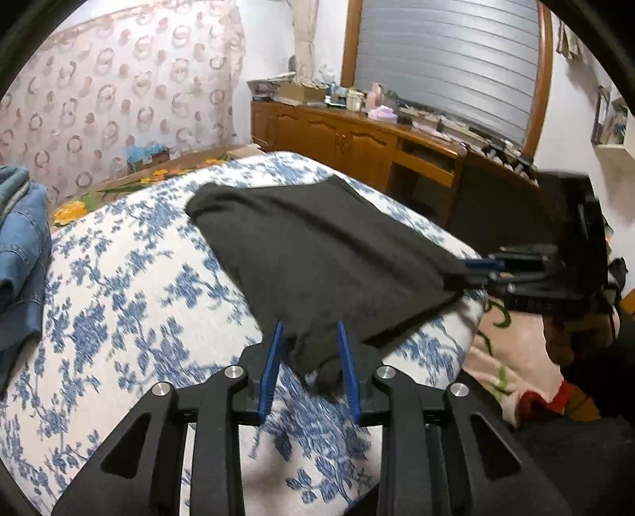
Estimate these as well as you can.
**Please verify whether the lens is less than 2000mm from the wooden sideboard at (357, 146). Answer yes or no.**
Yes

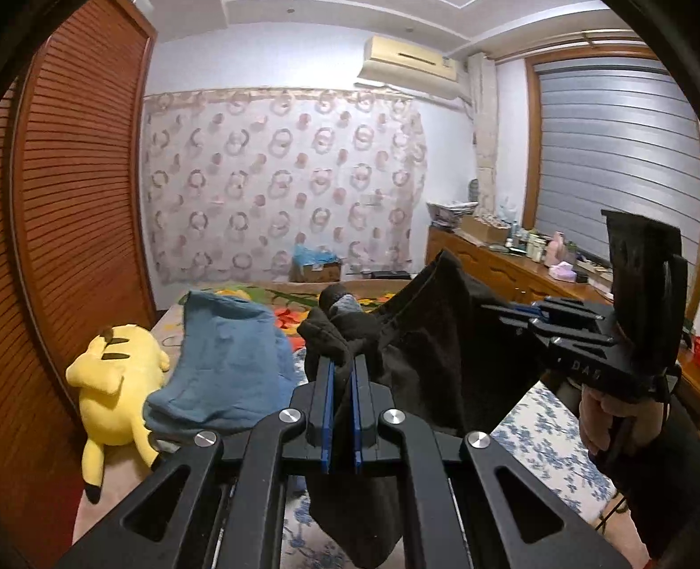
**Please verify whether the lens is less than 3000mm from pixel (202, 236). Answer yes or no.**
Yes

